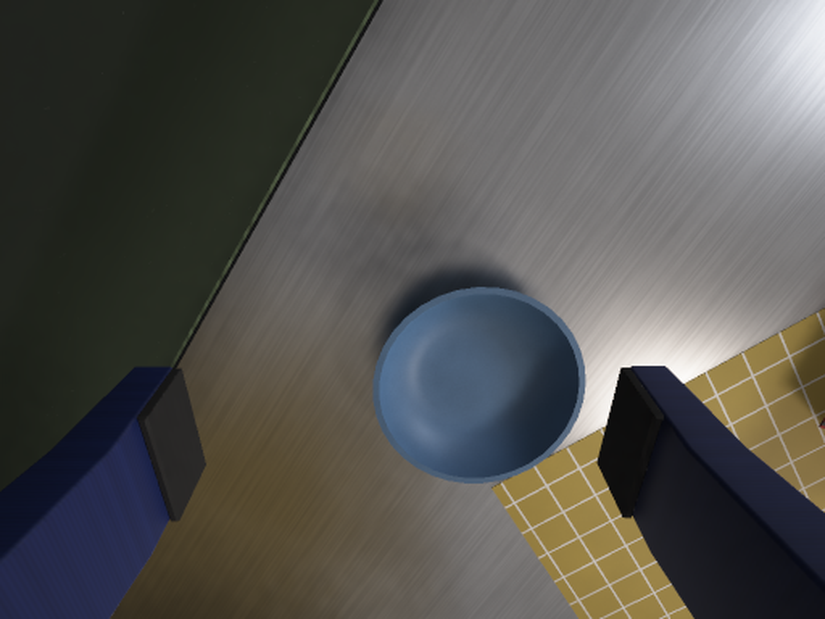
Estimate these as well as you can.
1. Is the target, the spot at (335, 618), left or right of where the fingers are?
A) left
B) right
A)
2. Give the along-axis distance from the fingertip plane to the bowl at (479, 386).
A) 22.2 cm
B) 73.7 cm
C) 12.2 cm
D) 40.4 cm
C)
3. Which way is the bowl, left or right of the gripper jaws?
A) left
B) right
B)
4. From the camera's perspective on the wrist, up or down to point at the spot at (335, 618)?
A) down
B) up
A)
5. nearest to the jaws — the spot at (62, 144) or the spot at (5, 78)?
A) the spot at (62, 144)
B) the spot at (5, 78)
B)
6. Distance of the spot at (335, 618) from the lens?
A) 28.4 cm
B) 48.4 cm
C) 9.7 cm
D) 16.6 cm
A)
